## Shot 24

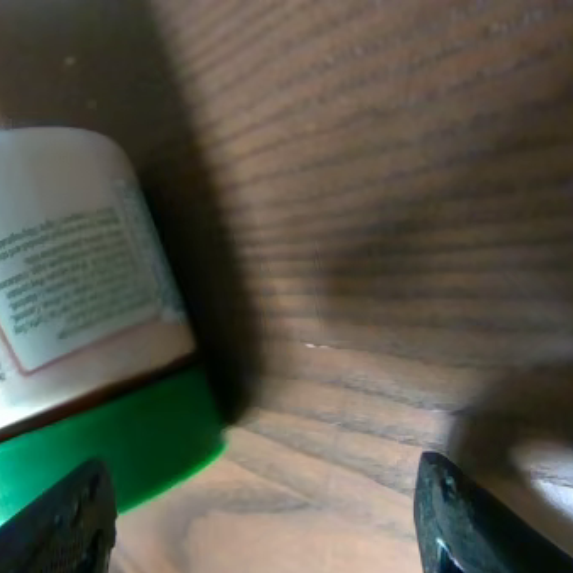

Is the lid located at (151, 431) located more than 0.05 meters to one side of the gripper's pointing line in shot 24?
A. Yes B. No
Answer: B. No
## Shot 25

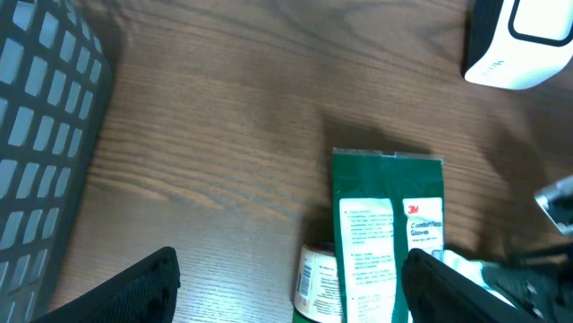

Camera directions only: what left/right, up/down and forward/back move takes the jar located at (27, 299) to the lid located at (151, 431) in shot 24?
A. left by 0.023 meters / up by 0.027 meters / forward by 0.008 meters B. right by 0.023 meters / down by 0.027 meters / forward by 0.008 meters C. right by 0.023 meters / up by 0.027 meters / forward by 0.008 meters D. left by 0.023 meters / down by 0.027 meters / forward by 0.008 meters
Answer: B. right by 0.023 meters / down by 0.027 meters / forward by 0.008 meters
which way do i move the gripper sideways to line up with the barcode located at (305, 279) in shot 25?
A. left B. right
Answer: B. right
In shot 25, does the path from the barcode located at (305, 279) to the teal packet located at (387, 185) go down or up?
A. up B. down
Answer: A. up
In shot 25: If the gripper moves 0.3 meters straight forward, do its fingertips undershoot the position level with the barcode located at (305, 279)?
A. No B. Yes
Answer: A. No
